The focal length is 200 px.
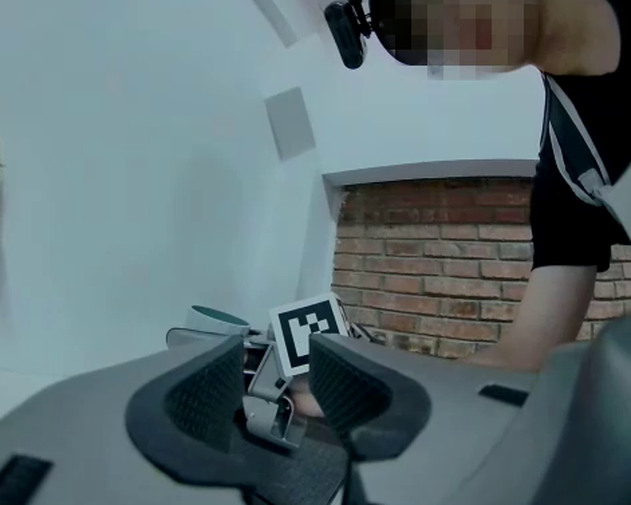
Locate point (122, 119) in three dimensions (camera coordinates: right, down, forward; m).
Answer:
(-0.347, -0.250, 0.224)

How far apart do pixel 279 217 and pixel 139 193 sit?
1.326 ft

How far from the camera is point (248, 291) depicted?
58.0 centimetres

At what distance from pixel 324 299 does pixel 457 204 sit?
2.169 ft

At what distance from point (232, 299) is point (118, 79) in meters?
0.590

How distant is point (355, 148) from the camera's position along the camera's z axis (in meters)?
0.642

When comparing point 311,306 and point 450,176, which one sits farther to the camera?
point 450,176

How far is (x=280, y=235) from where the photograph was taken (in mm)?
607

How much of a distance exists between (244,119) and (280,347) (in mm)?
631

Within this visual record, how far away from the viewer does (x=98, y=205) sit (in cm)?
21.7

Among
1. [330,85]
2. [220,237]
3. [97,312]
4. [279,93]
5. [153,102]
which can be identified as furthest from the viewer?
[330,85]

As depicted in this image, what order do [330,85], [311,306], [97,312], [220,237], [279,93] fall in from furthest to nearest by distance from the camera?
[330,85] → [279,93] → [220,237] → [97,312] → [311,306]

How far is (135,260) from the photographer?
28.9 centimetres

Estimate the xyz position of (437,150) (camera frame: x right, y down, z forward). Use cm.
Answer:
(37.3, -29.3, 53.5)

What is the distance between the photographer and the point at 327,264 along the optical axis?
0.706m

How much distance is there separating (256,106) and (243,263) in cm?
52.5

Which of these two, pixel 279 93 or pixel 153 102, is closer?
pixel 153 102

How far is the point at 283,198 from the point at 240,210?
0.161 meters

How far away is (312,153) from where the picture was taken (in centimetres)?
64.8

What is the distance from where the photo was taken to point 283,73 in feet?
1.981

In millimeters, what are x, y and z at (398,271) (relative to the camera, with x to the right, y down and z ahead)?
(266, 60, 641)

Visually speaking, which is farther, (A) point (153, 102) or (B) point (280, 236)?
(B) point (280, 236)

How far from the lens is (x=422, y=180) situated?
2.230ft
